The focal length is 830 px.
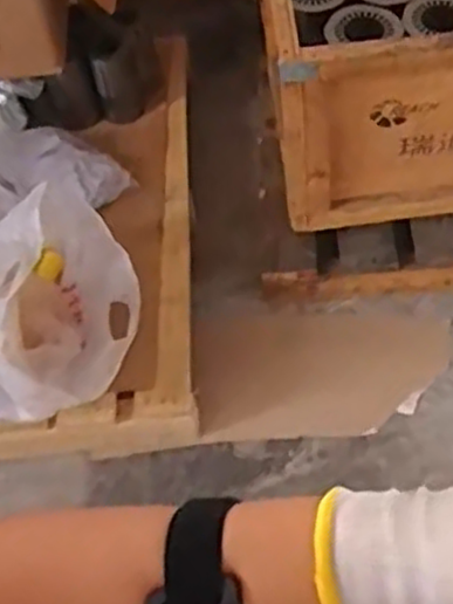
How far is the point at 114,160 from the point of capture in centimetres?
173.3

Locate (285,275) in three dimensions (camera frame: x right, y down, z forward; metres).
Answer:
(0.117, -0.054, 1.657)

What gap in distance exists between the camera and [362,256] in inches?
63.84

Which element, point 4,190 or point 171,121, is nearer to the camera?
point 4,190

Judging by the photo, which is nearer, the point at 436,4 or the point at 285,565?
the point at 285,565

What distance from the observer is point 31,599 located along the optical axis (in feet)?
1.064

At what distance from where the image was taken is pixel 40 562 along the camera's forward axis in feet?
1.082

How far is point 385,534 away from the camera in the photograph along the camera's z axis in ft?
0.951

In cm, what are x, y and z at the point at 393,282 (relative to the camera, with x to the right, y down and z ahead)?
(33.7, -3.9, 165.5)

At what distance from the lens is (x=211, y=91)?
1897 mm

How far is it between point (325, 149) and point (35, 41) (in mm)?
674

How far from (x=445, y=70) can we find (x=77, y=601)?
107.4 centimetres

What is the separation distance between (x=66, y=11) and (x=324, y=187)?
2.499 feet

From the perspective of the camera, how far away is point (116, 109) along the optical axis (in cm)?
181.7

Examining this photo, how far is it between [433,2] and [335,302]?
0.650 meters

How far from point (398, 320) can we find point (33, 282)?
712 mm

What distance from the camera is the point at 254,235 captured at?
1.754m

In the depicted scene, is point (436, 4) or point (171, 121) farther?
point (171, 121)

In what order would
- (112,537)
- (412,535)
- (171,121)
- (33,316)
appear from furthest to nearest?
(171,121), (33,316), (112,537), (412,535)

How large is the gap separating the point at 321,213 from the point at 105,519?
3.978ft

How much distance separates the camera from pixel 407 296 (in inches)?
65.51

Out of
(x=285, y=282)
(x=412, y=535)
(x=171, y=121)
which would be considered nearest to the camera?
(x=412, y=535)

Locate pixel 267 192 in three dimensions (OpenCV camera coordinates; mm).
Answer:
(86, -231, 1736)
